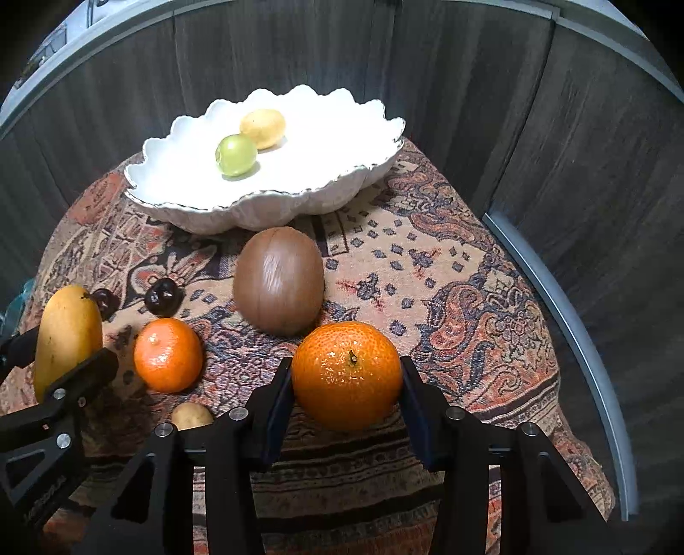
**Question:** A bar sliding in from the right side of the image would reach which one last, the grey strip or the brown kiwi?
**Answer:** the brown kiwi

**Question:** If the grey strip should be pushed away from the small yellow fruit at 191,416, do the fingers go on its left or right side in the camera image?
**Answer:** left

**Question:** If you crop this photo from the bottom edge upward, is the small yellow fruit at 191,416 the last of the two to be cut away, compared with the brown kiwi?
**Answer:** no

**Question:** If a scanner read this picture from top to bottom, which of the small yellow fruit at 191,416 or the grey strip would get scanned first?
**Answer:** the grey strip

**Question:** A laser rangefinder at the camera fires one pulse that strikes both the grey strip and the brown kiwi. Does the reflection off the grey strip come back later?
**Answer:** yes

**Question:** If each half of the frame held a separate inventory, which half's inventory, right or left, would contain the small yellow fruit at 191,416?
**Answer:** left

